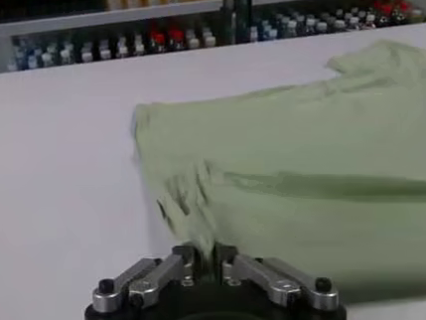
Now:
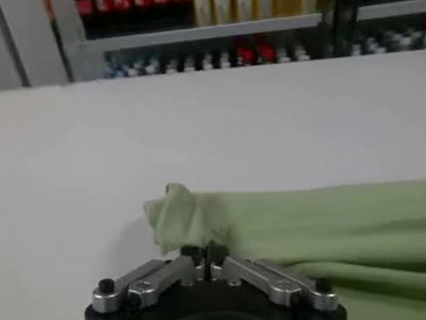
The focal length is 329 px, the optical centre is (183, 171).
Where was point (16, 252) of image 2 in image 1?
out of view
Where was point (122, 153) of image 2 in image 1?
[61, 139]
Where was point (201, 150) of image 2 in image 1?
[129, 131]
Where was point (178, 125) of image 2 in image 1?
[106, 111]
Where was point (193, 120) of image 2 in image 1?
[119, 106]
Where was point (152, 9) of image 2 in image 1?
out of view
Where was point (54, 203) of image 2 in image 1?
[7, 186]
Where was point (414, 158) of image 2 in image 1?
[284, 125]
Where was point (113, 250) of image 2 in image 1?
[70, 215]
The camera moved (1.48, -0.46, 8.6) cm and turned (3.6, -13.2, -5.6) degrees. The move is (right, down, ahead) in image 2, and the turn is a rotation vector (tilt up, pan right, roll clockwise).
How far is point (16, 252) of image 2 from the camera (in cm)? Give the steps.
Match in image 1: out of view, so can't triangulate
Depth ≈ 27.5 cm
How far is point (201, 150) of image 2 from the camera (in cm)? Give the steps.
Match in image 1: (129, 131)
Lens distortion: small
With the camera's turn undone = (129, 131) rotated by (-3.6, 13.2, 5.6) degrees = (208, 151)
Disparity in x = 208 - 201 = 7 px, too small to triangulate
Depth ≈ 36.8 cm
